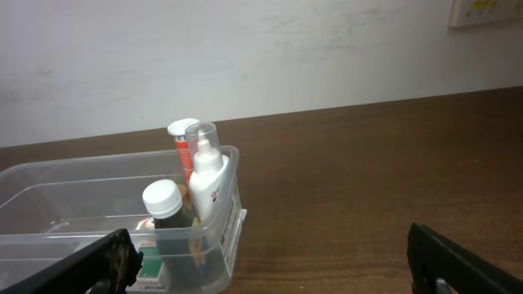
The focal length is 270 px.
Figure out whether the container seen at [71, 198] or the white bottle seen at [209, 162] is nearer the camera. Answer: the white bottle
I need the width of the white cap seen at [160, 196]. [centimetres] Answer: 2.9 cm
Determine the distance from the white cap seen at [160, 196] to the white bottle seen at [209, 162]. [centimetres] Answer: 5.5 cm
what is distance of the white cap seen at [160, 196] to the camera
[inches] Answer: 8.6 in
